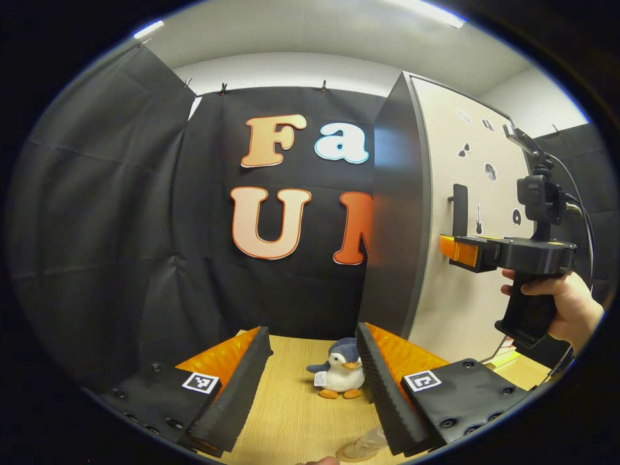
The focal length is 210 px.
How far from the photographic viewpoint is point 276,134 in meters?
0.79

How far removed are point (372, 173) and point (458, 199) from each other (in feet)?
1.86

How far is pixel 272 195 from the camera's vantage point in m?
0.76

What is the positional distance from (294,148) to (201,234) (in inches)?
21.41

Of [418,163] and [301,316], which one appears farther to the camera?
[301,316]

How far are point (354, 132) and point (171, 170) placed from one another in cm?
81.7

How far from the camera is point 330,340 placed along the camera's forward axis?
0.75 meters

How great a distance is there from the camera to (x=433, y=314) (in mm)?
303

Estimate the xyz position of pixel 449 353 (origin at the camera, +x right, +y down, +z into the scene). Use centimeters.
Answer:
(30.0, 29.8, 29.6)

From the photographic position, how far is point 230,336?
80.0cm

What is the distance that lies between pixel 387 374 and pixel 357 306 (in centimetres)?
72.1

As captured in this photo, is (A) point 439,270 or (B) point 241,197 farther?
(B) point 241,197

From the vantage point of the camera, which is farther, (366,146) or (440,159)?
(366,146)

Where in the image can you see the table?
(292,420)

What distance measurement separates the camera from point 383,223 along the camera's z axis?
54.5 cm

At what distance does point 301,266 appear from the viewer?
2.439 feet

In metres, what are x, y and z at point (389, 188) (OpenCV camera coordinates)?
(0.206, -0.131, 0.508)

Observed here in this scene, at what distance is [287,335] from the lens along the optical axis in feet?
2.50
